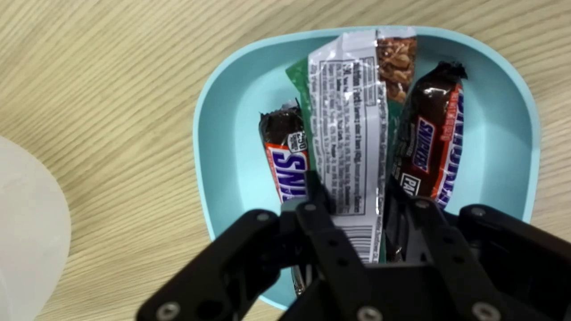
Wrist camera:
The distance between the lens and the surface at (373, 144) is 138 mm.
From the look of it, the surface at (357, 174) is 143 mm from the camera.
For the surface at (394, 94) versus the surface at (478, 15), closer to the camera is the surface at (394, 94).
From the look of it, the surface at (153, 240) is 283 mm from the camera.
In this image, the depth of the surface at (195, 70) is roughly 217 mm.
Relative to the camera, the surface at (122, 78) sits at a depth of 233 mm.
